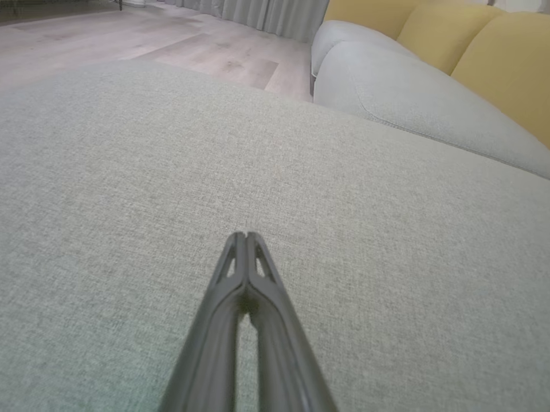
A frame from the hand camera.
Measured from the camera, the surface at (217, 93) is 34cm away.
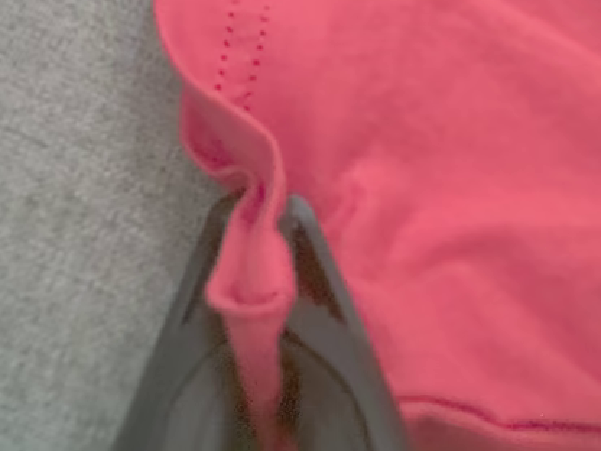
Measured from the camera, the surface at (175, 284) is 9cm away.
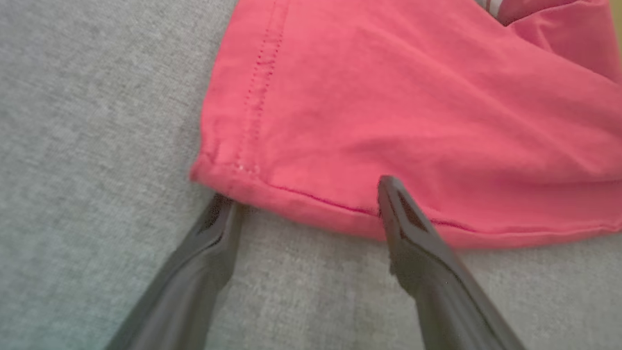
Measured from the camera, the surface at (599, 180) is 15cm away.
